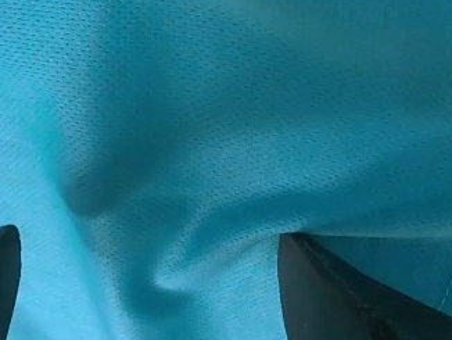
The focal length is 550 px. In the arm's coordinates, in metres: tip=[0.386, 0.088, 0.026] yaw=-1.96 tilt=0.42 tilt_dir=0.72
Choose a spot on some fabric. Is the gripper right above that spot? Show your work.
Fabric: at (160, 56)
Where the gripper would land: (149, 232)
Error right in the picture ≈ 0.002 m
Error up in the picture ≈ 0.051 m
Picture right, in the arm's axes = (cos(yaw), sin(yaw)) = (cos(-1.96), sin(-1.96)) = (-0.379, -0.925)
Picture up, in the arm's axes = (-sin(yaw), cos(yaw)) = (0.925, -0.379)
Move = error right × picture right + error up × picture up = 0.002 × (-0.379, -0.925) + 0.051 × (0.925, -0.379) = (0.046, -0.021) m
Goal = tip + move = (0.386, 0.088) + (0.046, -0.021) = (0.432, 0.067) m
Distance to move = √(0.046² + (-0.021)²) = 0.051 m
Lined up (within 0.02 m)? 0.051 ≥ 0.02, so no
